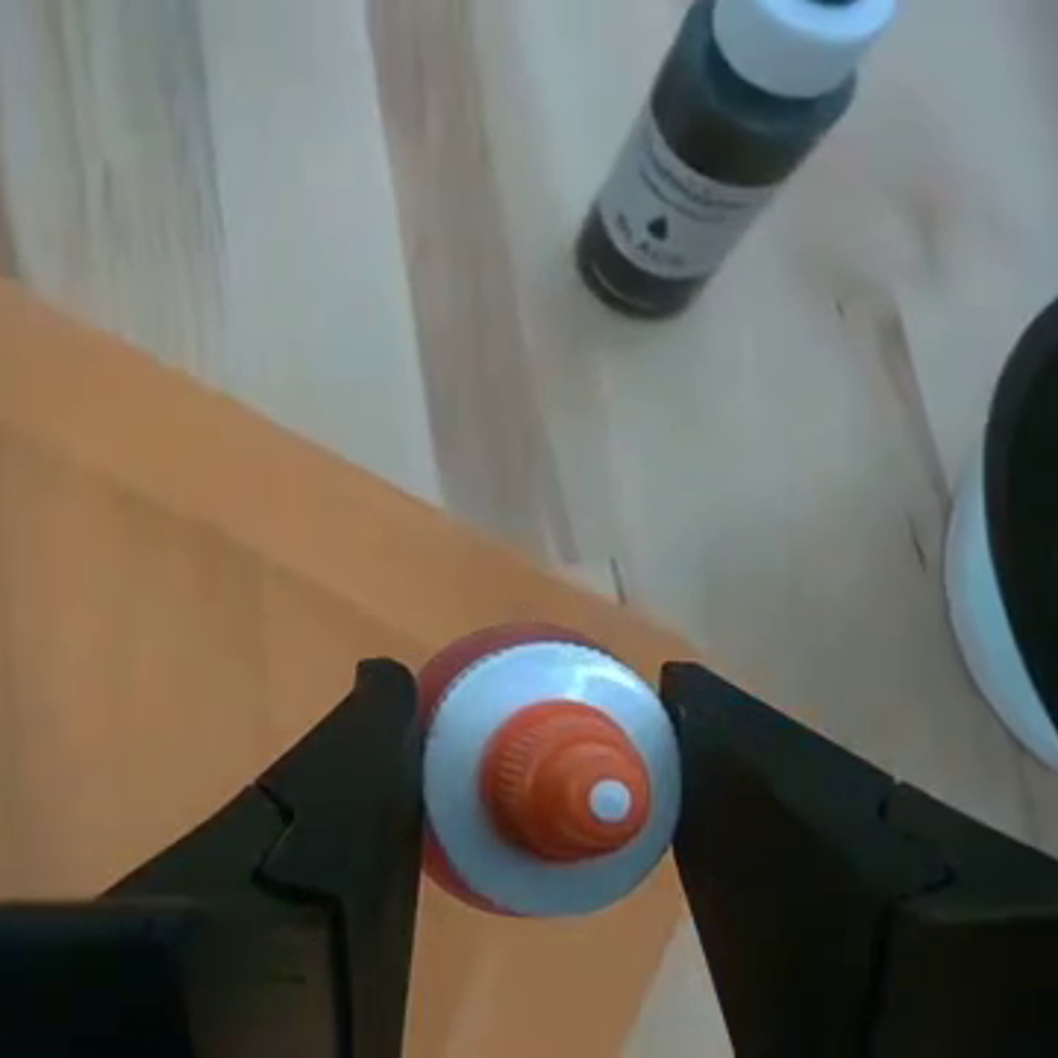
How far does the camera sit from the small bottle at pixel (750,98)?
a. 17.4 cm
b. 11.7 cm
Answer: a.
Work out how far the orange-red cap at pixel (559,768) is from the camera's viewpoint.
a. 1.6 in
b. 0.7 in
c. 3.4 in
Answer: c.
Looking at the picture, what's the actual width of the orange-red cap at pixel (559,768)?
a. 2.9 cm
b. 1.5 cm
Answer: b.
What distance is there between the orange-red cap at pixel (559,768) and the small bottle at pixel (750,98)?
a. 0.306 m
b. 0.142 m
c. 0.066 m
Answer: b.
